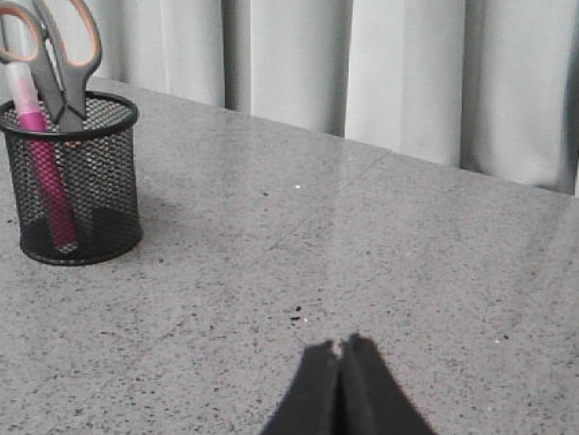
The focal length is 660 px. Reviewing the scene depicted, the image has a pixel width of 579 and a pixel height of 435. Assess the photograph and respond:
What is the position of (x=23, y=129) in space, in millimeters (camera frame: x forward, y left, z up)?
(433, 167, 55)

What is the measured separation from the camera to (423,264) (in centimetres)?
48.9

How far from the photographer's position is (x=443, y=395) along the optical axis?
36.4cm

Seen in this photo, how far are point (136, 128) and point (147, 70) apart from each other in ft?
0.53

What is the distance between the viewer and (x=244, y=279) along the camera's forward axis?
1.510ft

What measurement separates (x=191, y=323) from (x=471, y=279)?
8.01 inches

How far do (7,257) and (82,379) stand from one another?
143 mm

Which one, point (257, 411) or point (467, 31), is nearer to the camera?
point (257, 411)

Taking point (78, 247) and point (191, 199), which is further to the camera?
point (191, 199)

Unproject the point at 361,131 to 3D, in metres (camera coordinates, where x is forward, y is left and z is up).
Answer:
(0.713, -0.078, 0.094)

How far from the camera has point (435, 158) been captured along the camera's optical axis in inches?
26.70

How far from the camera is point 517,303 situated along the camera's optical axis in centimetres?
44.8

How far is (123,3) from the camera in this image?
0.83 metres

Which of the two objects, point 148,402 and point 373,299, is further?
point 373,299

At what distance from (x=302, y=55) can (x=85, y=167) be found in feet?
1.08

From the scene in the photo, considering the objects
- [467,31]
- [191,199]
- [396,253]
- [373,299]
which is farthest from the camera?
[467,31]

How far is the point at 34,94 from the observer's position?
45.9 cm

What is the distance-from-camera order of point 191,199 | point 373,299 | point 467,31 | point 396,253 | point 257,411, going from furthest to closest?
point 467,31, point 191,199, point 396,253, point 373,299, point 257,411

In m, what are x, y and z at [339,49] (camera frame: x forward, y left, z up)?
(0.712, -0.055, 0.183)

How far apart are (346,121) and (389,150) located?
0.06 metres

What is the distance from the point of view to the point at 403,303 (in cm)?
44.2

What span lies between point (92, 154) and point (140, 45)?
1.395ft

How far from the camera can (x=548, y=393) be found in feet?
1.21
